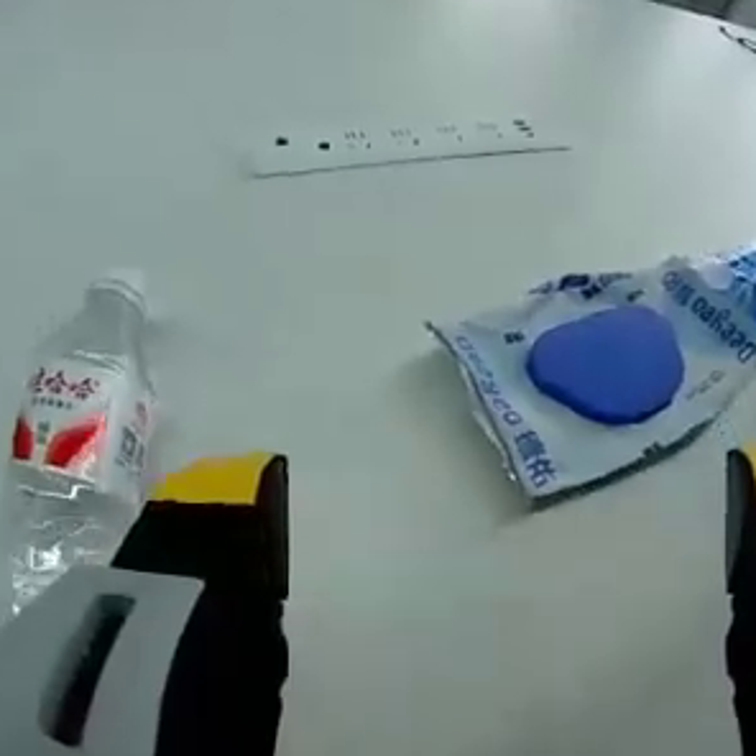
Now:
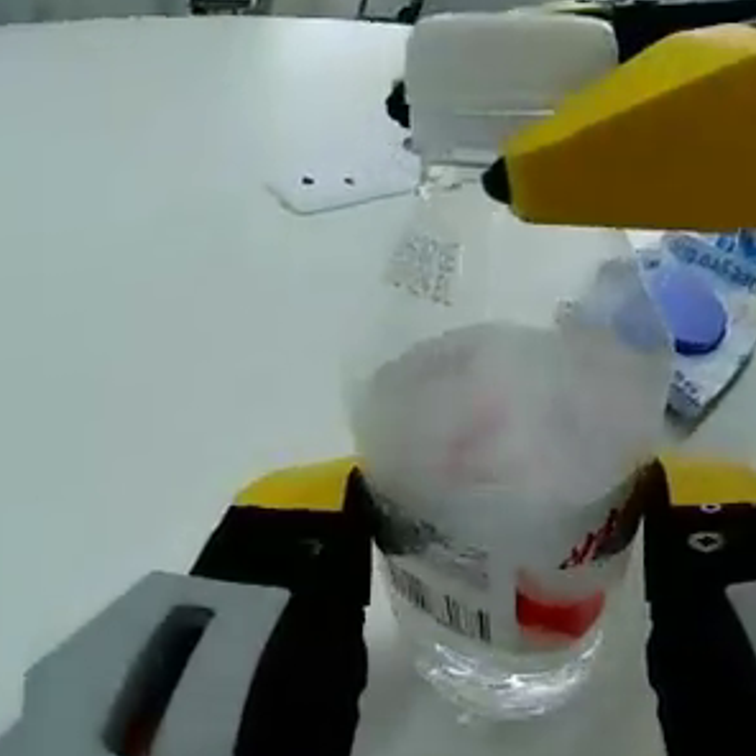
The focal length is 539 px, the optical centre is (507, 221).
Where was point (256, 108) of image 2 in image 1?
[287, 60]
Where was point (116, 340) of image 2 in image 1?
[47, 275]
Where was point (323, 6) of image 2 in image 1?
out of view
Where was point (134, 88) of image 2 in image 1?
[183, 32]
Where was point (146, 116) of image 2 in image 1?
[177, 63]
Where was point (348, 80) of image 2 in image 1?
[409, 33]
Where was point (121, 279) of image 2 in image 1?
[74, 223]
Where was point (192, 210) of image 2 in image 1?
[162, 164]
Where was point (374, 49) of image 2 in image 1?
[466, 1]
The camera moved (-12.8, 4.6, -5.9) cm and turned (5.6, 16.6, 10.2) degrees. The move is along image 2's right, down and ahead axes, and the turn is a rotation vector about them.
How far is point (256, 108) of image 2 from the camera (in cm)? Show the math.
Same point in image 1: (287, 60)
Lens distortion: too large to triangulate
Depth ≈ 47.1 cm
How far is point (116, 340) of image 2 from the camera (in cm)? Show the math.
Same point in image 1: (47, 275)
Lens distortion: too large to triangulate
Depth ≈ 19.4 cm
